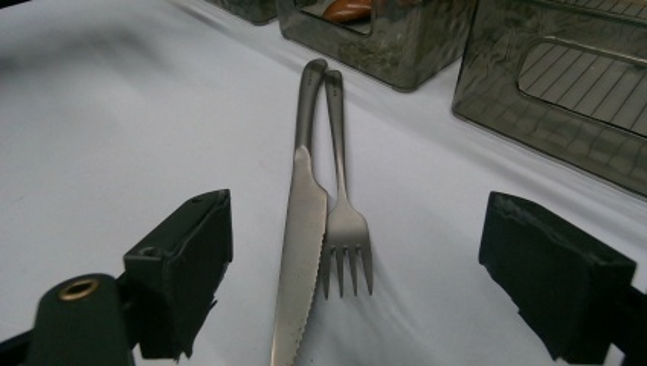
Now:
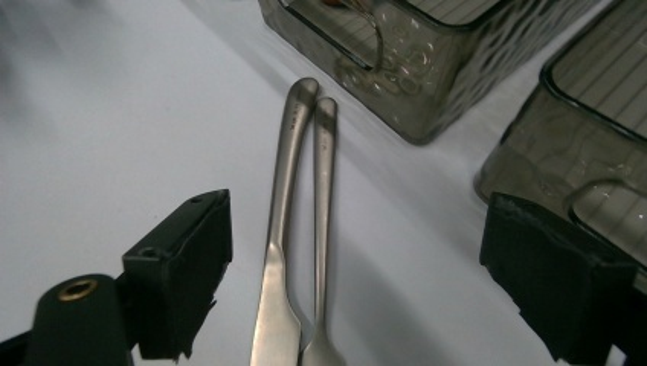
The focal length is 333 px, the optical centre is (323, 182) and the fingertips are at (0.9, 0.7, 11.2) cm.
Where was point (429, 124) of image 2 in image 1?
[413, 74]
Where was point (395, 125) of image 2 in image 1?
[388, 79]
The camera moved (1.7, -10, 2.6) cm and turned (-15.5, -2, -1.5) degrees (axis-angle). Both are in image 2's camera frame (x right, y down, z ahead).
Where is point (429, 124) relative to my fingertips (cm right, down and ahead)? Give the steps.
Match in image 1: (413, 74)
Lens distortion: small
With the camera's turn undone = (413, 74) rotated by (15.5, 2, 1.5) degrees = (444, -37)
Shift in y = -37 - 124 = -161 px
Pixels from centre = -37 - 182 = -219 px
Depth = (focal length · move down - pixels from centre · move ahead) / shift = (333 · (-10) - (-219) · 2.6) / (-161) = (-3330 - (-569.4)) / (-161) = -2760.6 / (-161) = 17.1 cm
Right of the camera = (x - centre x) · depth / focal length = (429 - 323) · 17.1 / 333 = 5.4 cm
Down from the camera = (y - centre y) · depth / focal length = (124 - 182) · 17.1 / 333 = -3.0 cm
From the fingertips = (right, down, depth) - fingertips = (5.4, -3.0, 17.1) - (0.9, 0.7, 11.2) = (4.5, -3.7, 5.9) cm
Would closing now pinch that exact spot? no
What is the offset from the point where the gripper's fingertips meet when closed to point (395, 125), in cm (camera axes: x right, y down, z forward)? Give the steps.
Match in image 1: (388, 79)
Lens distortion: small
With the camera's turn undone = (388, 79) rotated by (15.5, 2, 1.5) degrees = (414, -31)
Shift in y = -31 - 125 = -156 px
Pixels from centre = -31 - 182 = -213 px
Depth = (focal length · move down - pixels from centre · move ahead) / shift = (333 · (-10) - (-213) · 2.6) / (-156) = (-3330 - (-553.8)) / (-156) = -2776.2 / (-156) = 17.8 cm
Right of the camera = (x - centre x) · depth / focal length = (395 - 323) · 17.8 / 333 = 3.8 cm
Down from the camera = (y - centre y) · depth / focal length = (125 - 182) · 17.8 / 333 = -3.0 cm
From the fingertips = (right, down, depth) - fingertips = (3.8, -3.0, 17.8) - (0.9, 0.7, 11.2) = (2.9, -3.7, 6.6) cm
Would closing now pinch that exact spot? no
